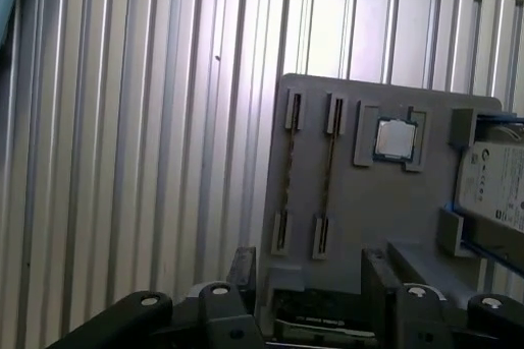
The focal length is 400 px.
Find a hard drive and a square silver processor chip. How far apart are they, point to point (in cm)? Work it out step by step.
Hard drive: at (519, 191), depth ≈ 28.1 cm
Square silver processor chip: at (394, 139), depth ≈ 35.4 cm
Gap in the image plane ≈ 7.7 cm
Depth gap = 35.4 - 28.1 = 7.3 cm
Distance = √(gap in the image plane² + depth gap²) = √(7.7² + 7.3²) = 10.6 cm
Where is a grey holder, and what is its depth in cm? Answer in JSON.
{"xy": [402, 220], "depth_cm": 37.0}
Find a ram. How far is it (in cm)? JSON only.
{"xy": [329, 179], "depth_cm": 36.2}
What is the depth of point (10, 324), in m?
0.38
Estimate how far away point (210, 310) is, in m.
0.10
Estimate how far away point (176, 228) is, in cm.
37.3
